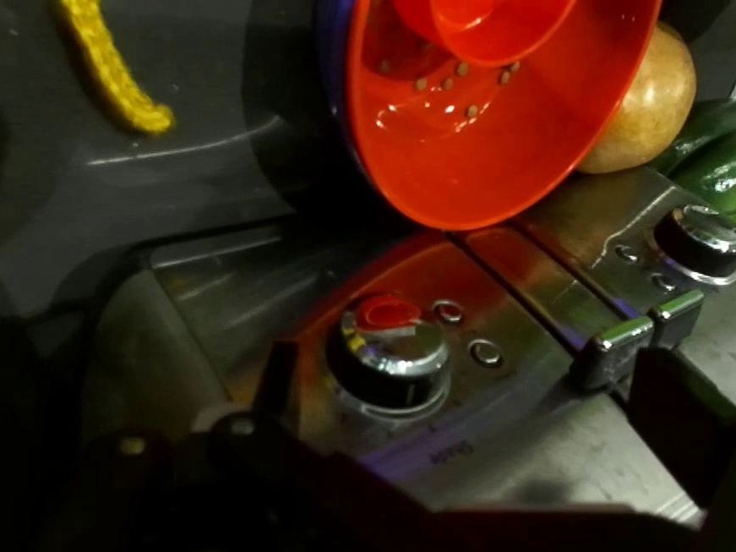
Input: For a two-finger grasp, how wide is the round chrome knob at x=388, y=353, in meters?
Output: About 0.034 m
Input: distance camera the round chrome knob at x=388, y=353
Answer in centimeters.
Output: About 16.4 cm
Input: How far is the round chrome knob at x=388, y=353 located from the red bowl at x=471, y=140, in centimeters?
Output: About 13.0 cm
